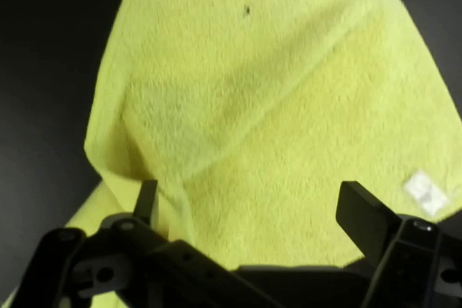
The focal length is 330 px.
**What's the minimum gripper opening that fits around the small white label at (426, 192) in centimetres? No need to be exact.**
2

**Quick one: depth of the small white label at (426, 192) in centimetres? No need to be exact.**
25

